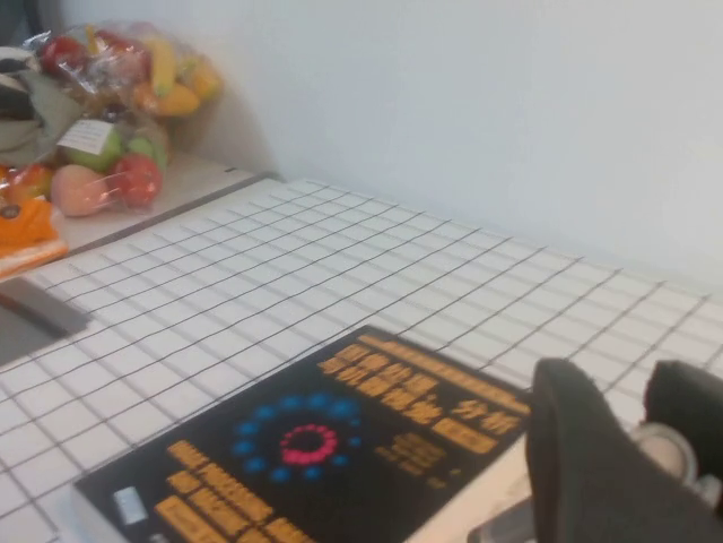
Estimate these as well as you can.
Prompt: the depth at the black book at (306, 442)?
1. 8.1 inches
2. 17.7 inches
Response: 2.

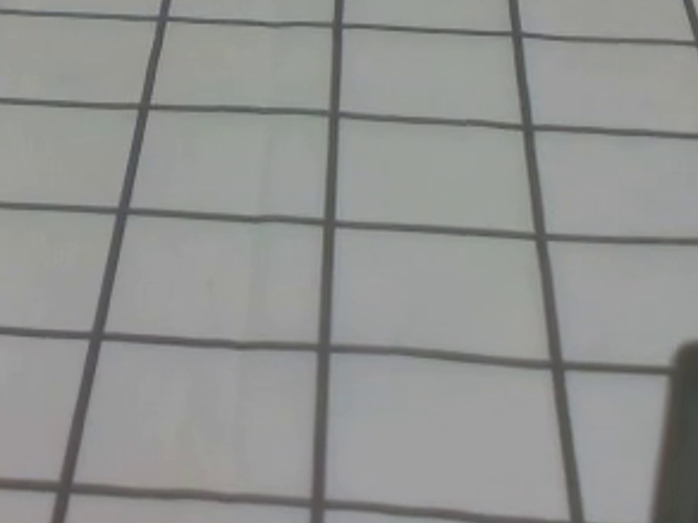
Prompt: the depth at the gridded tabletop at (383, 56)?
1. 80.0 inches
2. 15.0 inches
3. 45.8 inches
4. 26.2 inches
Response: 2.

